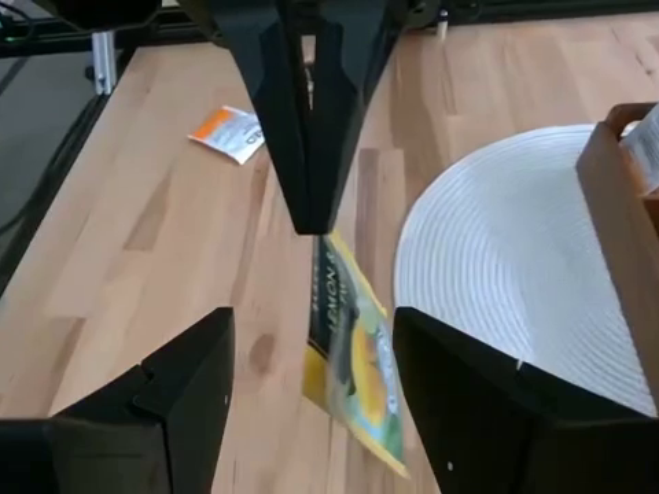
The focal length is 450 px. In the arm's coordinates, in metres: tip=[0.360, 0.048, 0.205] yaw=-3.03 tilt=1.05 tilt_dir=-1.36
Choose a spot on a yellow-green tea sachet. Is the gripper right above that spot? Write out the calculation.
Yellow-green tea sachet: pixel (353, 349)
Going straight down, the gripper lands at: (324, 338)
Error right in the image ≈ 0.007 m
Error up in the image ≈ 0.003 m
Image right, in the arm's axes = (cos(yaw), sin(yaw)) = (cos(-3.03), sin(-3.03)) = (-0.994, -0.111)
Image up, in the arm's axes = (-sin(yaw), cos(yaw)) = (0.111, -0.994)
Move = error right * image right + error up * image up = 0.007 * (-0.994, -0.111) + 0.003 * (0.111, -0.994) = (-0.007, -0.004) m
Goal = tip + move = (0.360, 0.048) + (-0.007, -0.004) = (0.353, 0.044) m
Distance to move = sqrt((-0.007)^2 + (-0.004)^2) = 0.008 m
Lined up (within 0.02 m)? 0.008 < 0.02, so yes
